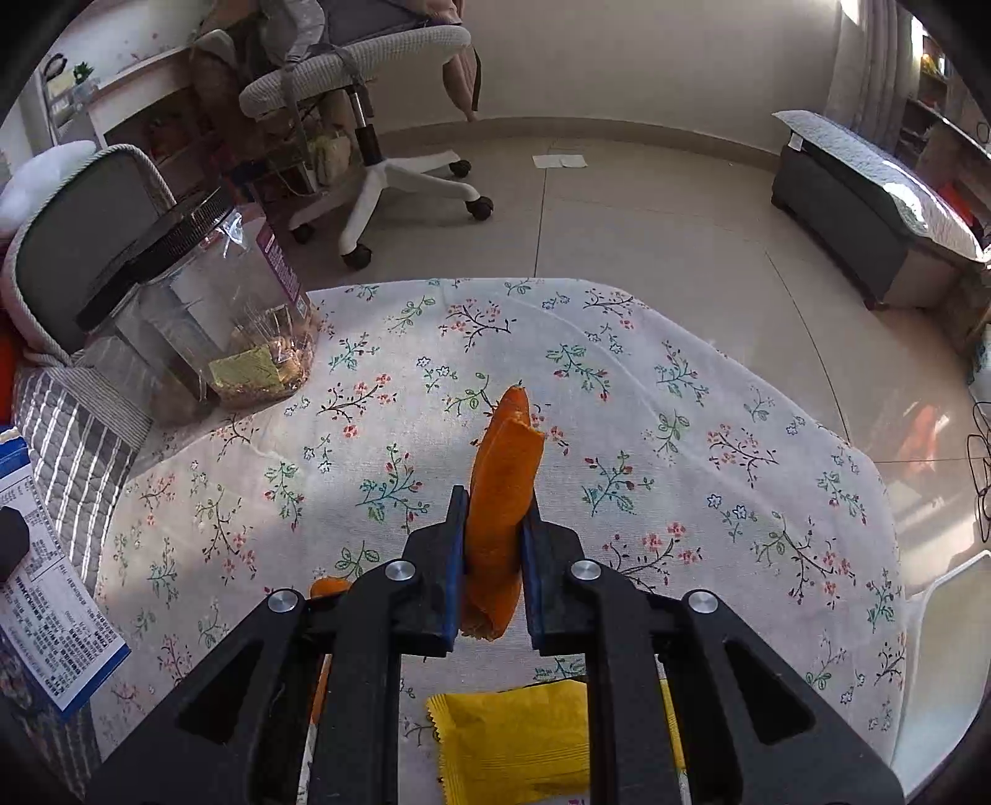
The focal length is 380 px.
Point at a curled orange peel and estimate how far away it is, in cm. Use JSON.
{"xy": [502, 483], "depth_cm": 9.5}
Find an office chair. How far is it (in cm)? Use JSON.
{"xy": [368, 148], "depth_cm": 77.1}
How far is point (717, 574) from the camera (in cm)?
16.6
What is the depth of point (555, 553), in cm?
8.5
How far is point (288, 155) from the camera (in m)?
1.015
